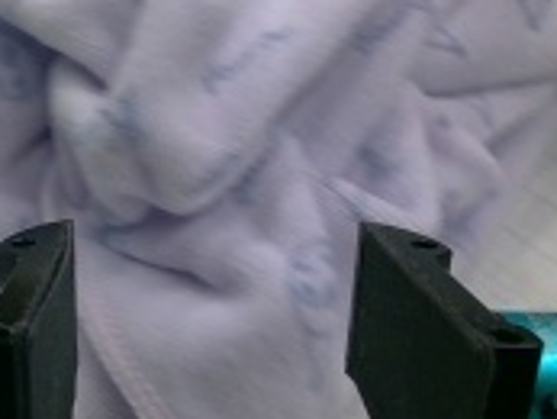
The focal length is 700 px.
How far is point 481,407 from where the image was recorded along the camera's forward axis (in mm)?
77

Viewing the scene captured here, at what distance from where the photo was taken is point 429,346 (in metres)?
0.087

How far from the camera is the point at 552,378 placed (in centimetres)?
8.4

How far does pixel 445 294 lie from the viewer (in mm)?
88

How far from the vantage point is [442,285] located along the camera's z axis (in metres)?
0.091

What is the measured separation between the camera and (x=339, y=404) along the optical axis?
0.185 meters

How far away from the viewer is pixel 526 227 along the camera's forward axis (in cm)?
23.5
